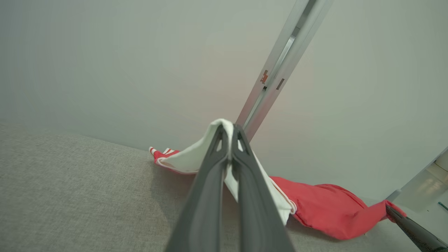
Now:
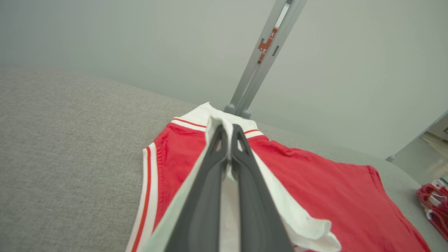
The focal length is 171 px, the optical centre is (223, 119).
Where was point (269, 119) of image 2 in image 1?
[271, 157]
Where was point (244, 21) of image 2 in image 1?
[246, 51]
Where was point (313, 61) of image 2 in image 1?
[321, 95]
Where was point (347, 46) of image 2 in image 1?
[357, 80]
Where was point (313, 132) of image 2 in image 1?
[319, 169]
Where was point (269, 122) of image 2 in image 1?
[270, 160]
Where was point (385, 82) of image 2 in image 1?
[395, 117]
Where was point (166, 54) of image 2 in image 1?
[152, 86]
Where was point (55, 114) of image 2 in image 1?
out of view
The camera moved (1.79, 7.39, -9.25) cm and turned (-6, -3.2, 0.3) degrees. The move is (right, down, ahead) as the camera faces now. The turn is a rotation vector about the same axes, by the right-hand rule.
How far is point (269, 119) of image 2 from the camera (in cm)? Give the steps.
Same point in image 1: (271, 157)
Lens distortion: small
Corrected for the turn = (271, 157) rotated by (6, 3.2, -0.3) degrees = (281, 139)
Parallax in y = 139 − 119 = 20 px
Pixels from centre = 139 − 119 = 20 px
Depth = (focal length × move down − pixels from centre × move ahead) ÷ parallax = (171 × 7.39 − 20 × (-9.25)) ÷ 20 = (1263.69 − (-185)) ÷ 20 = 1448.69 ÷ 20 = 72.4 cm
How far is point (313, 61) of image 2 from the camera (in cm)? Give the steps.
Same point in image 1: (321, 95)
Lens distortion: small
Corrected for the turn = (321, 95) rotated by (6, 3.2, -0.3) degrees = (336, 75)
Parallax in x = 336 − 313 = 23 px
Pixels from centre = 336 − 223 = 113 px
Depth = (focal length × move right − pixels from centre × move ahead) ÷ parallax = (171 × 1.79 − 113 × (-9.25)) ÷ 23 = (306.09 − (-1045.25)) ÷ 23 = 1351.34 ÷ 23 = 58.8 cm
